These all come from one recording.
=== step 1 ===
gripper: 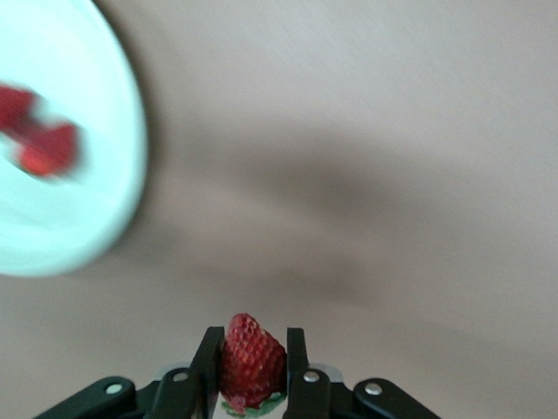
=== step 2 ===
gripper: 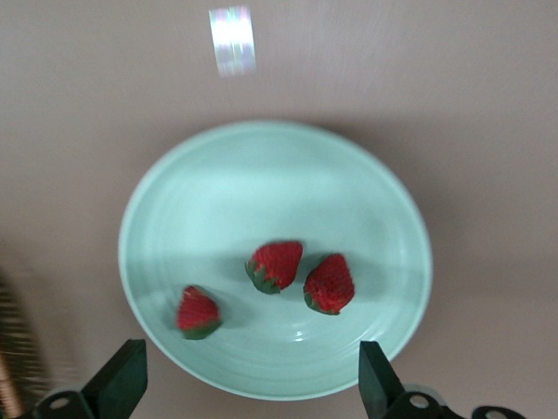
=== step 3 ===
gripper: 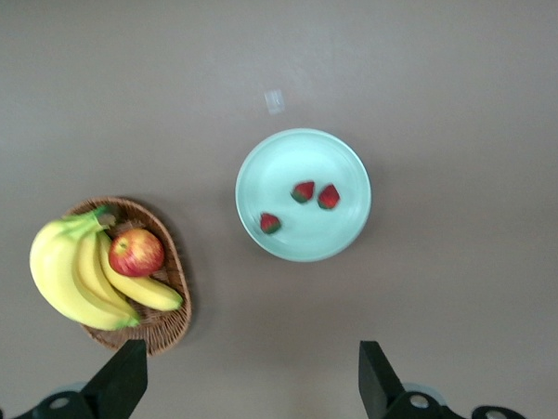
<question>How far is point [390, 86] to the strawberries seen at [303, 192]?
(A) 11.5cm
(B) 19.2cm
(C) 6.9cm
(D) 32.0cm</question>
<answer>(B)</answer>
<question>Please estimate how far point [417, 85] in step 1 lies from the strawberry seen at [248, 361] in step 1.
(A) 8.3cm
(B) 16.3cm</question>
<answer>(B)</answer>
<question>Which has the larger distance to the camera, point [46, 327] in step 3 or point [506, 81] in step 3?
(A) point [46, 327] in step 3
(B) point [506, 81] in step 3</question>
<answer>(A)</answer>
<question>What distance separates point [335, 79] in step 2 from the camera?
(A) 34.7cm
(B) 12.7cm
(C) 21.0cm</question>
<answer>(C)</answer>
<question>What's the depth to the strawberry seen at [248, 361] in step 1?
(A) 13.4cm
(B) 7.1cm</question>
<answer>(A)</answer>
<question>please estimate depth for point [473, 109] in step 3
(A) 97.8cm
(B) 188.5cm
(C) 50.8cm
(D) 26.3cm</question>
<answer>(C)</answer>
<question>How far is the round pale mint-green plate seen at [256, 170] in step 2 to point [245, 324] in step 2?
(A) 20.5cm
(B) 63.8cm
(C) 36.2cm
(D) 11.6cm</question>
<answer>(D)</answer>
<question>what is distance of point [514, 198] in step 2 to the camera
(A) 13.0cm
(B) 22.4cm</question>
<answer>(B)</answer>
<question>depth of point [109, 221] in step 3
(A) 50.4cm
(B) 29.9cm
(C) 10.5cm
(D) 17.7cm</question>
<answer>(A)</answer>
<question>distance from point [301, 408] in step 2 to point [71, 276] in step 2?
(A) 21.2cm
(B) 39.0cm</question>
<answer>(A)</answer>
